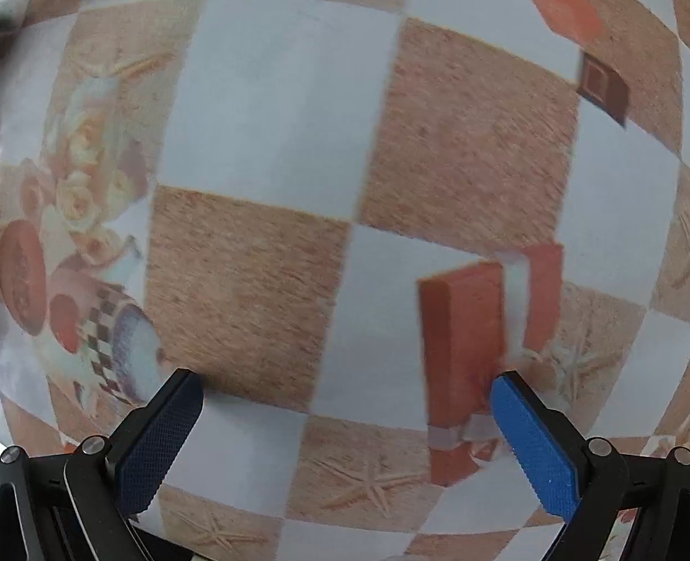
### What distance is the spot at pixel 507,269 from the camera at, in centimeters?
10.2 cm.

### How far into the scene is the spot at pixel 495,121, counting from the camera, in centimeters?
8.8 cm.

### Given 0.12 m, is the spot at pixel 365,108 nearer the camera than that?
Yes.

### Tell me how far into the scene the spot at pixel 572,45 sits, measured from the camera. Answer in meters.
0.078 m.

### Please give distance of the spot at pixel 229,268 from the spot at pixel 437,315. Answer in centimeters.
6.7 cm.

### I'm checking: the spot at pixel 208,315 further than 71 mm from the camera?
Yes.

